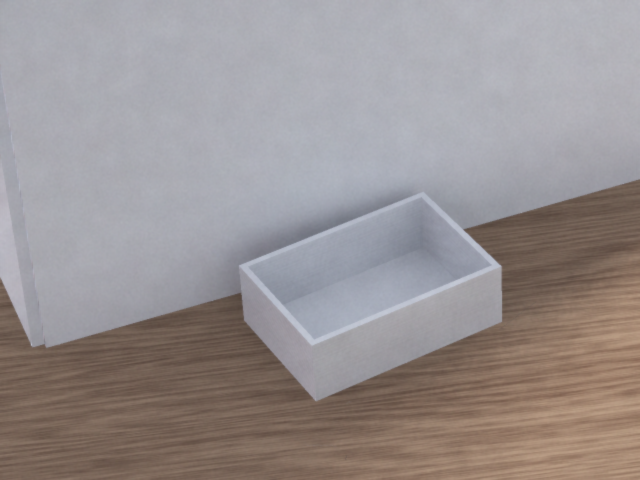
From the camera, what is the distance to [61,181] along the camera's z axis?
4.212 feet

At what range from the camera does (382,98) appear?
4.359 feet

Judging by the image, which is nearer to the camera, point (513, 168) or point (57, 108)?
point (57, 108)

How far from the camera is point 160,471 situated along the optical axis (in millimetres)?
1263

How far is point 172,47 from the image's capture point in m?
1.261

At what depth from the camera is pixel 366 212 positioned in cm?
137.0

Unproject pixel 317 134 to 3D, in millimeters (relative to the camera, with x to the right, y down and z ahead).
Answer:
(-1, -55, 1327)

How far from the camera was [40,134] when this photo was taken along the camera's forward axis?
4.141ft

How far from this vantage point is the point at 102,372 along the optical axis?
1325mm

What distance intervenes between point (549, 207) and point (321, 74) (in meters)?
0.181

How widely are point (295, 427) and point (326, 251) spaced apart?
113 millimetres

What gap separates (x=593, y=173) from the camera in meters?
1.414

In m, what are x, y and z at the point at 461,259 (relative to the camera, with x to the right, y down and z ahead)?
(0.076, 0.010, 1.348)

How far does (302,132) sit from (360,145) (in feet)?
0.121

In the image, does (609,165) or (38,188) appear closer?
(38,188)

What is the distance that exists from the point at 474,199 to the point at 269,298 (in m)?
0.151
